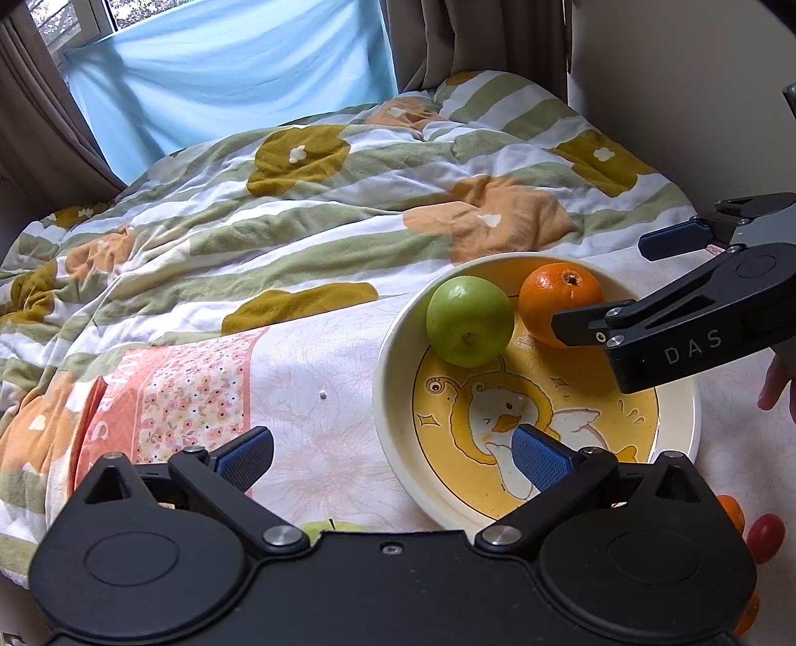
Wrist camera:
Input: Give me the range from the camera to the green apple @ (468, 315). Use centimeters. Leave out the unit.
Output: 20.4
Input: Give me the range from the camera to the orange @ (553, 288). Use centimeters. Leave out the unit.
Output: 20.7
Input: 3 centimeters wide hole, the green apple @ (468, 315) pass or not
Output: no
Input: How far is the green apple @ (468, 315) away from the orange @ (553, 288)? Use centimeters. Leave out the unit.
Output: 5.8
